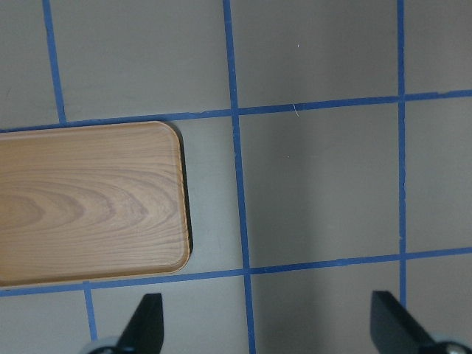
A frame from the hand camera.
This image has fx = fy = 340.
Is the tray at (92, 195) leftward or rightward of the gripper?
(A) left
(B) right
(A)
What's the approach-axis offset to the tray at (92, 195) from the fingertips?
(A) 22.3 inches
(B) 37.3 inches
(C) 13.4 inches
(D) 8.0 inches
(C)
